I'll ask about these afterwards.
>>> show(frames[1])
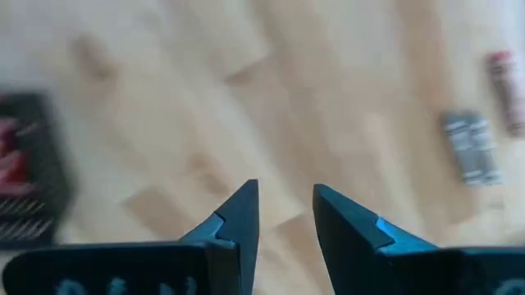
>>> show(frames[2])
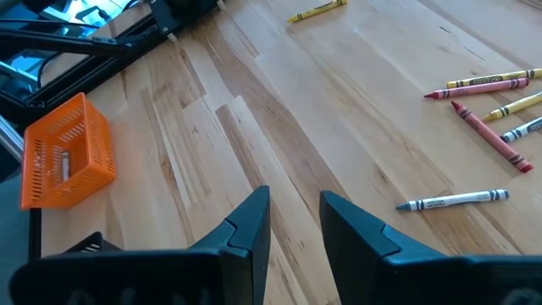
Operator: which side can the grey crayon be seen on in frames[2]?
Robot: right
